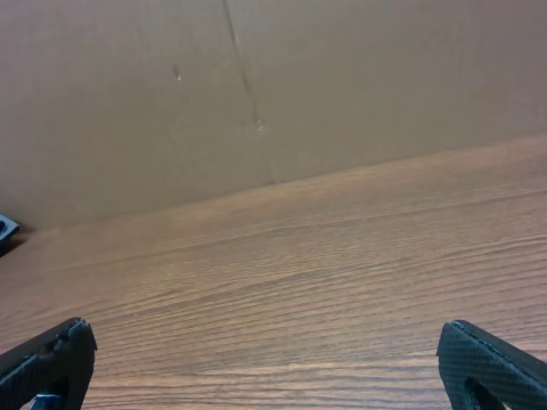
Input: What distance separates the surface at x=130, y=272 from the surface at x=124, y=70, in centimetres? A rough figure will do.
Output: They're about 31 centimetres apart.
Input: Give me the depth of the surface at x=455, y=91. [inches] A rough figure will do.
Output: The depth is 22 inches.
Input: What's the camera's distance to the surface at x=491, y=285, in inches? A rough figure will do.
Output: Maybe 13 inches.
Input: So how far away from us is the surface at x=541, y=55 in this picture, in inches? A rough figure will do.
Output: The camera is 20 inches from the surface at x=541, y=55.
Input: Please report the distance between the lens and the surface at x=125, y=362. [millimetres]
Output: Approximately 355 millimetres.
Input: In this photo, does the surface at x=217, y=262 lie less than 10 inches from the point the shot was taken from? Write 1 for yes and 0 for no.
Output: 0
